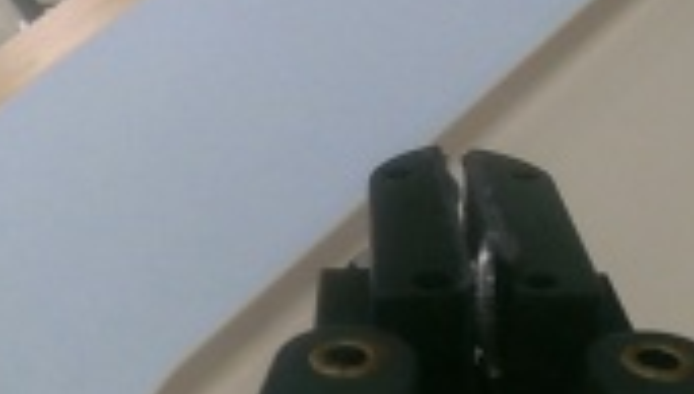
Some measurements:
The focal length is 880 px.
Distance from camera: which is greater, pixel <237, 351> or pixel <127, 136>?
pixel <127, 136>
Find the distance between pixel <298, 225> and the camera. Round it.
30cm
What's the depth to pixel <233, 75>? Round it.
37cm
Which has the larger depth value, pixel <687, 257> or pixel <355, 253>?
pixel <355, 253>
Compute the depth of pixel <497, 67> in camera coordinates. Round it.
31cm
